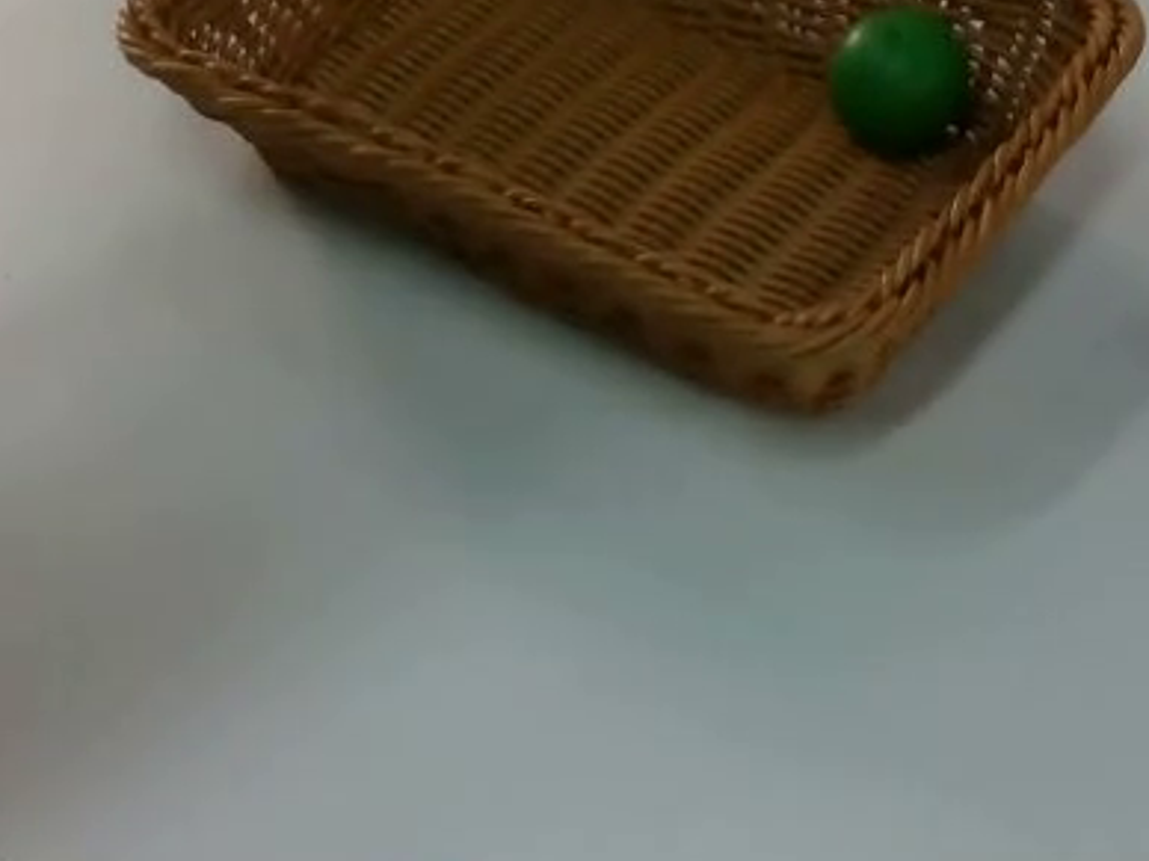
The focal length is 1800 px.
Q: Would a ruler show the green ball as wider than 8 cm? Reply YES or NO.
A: NO
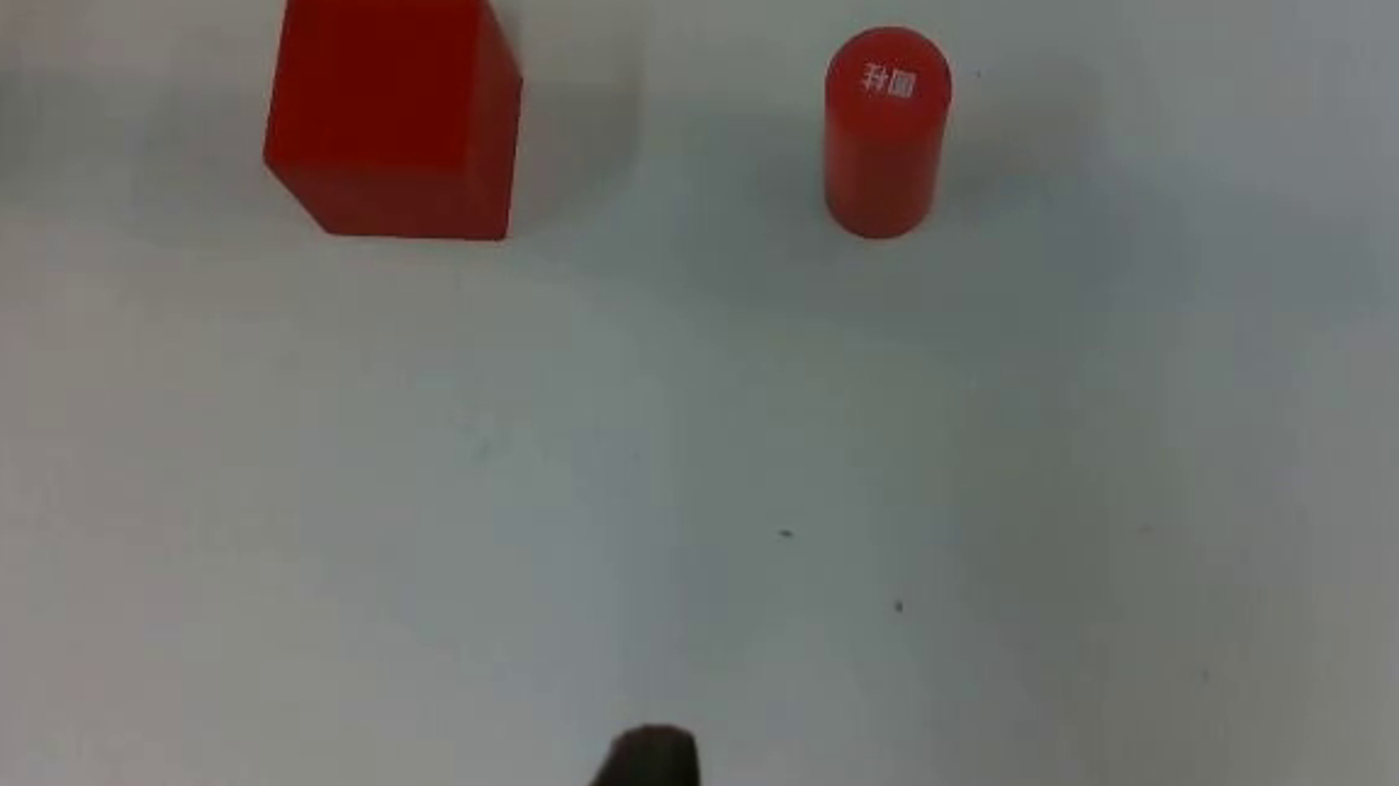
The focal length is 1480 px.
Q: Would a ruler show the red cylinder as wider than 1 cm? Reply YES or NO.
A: YES
